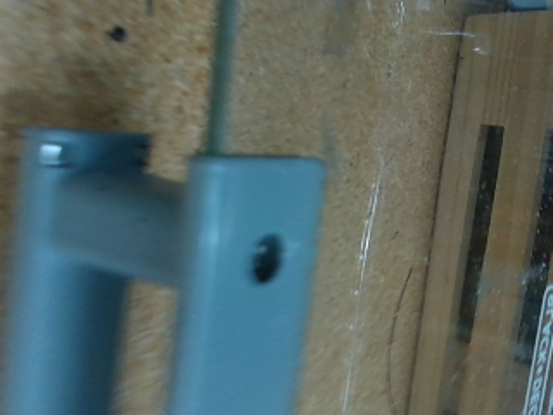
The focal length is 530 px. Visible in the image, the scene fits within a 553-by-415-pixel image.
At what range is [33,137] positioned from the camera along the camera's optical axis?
0.279ft

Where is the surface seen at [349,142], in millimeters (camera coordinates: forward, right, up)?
(179, 22, 21)

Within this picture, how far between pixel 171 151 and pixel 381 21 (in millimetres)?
93

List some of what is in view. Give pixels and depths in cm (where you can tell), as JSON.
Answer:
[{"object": "blurred grey bar", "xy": [173, 277], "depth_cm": 6.8}, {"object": "wooden panel", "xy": [502, 191]}]

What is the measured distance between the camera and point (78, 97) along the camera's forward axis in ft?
0.371

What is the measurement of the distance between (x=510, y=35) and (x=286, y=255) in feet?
0.574

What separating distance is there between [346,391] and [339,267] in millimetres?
52

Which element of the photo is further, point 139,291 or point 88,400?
point 139,291

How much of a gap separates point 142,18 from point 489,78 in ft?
0.475

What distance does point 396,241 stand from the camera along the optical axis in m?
0.210

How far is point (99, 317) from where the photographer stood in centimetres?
9.8

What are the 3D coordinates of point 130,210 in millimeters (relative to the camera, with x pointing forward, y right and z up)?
(75, -22, -1)

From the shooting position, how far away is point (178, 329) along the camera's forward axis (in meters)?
0.063

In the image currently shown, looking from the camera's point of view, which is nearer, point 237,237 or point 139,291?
point 237,237

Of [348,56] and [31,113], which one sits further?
[348,56]

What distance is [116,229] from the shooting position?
0.076 metres

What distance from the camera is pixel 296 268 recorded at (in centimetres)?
7.4

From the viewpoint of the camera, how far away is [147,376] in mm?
136
